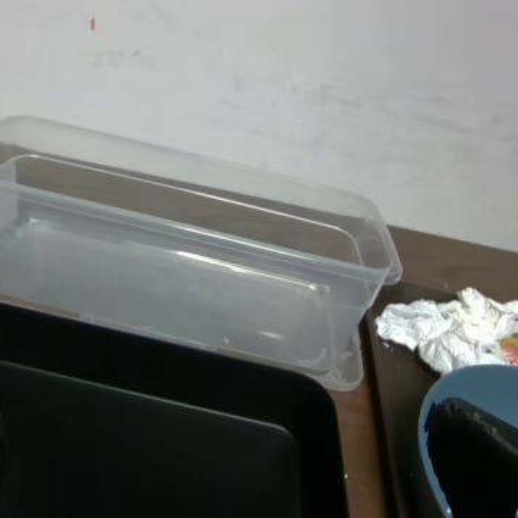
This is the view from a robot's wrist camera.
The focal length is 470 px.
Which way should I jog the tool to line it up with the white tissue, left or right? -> right
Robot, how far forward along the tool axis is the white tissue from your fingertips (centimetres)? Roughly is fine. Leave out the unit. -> 27
